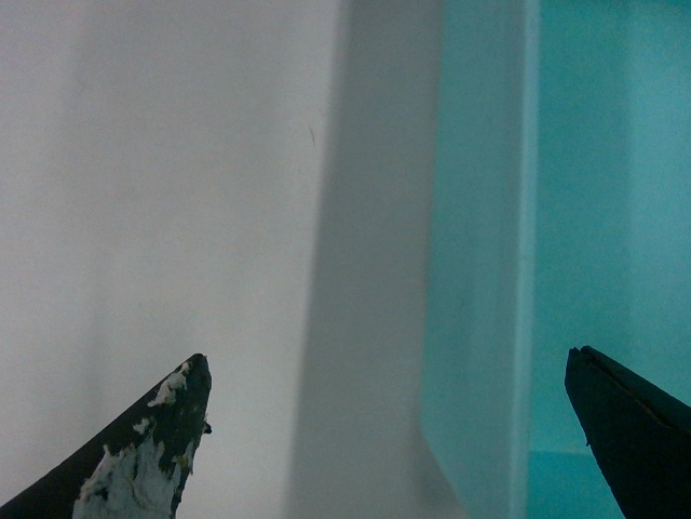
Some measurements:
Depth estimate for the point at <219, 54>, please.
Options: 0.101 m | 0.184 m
0.184 m
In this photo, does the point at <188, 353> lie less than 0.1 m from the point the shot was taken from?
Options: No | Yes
No
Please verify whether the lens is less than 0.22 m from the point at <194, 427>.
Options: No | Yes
Yes
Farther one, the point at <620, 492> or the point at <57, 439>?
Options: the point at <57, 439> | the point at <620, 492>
the point at <57, 439>
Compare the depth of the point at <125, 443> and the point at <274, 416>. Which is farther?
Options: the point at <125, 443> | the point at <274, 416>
the point at <274, 416>
